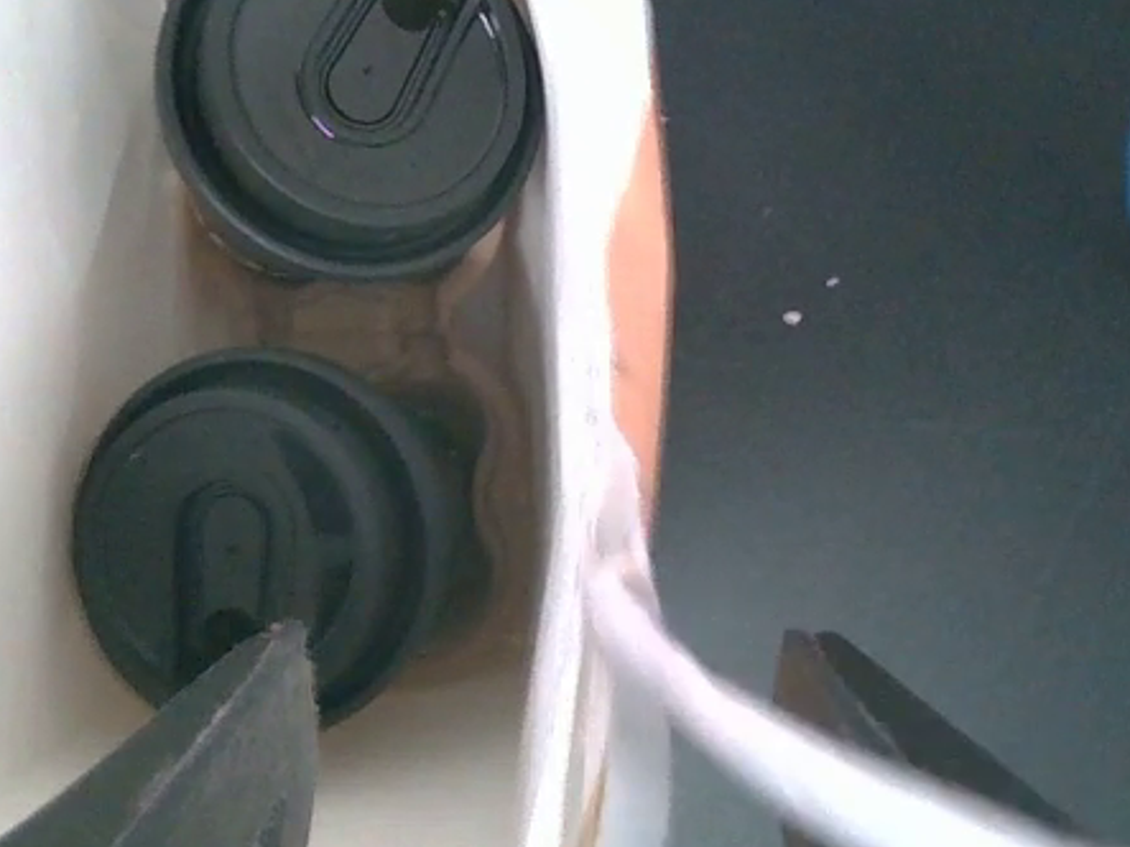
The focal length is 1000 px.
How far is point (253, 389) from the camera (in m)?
0.225
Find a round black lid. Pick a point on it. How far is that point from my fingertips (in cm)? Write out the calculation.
Where the fingertips would meet: pixel (546, 684), depth ≈ 9.6 cm
Round black lid: pixel (258, 493), depth ≈ 22.3 cm
Forward = object depth − fingertip depth = 22.3 − 9.6 = 12.7 cm
Right of the fingertips ≈ -6.1 cm
Down from the fingertips ≈ 0.2 cm
Straight-line distance = √(forward² + right² + down²) = √(12.7² + (-6.1)² + 0.2²) = 14.1 cm
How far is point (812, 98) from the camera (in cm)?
33.3
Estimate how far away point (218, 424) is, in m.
0.225
